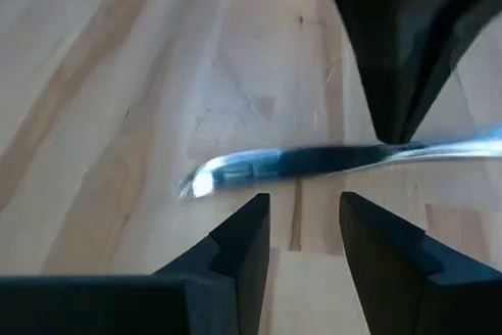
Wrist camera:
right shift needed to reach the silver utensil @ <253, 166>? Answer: no
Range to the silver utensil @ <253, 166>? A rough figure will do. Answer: 18 cm
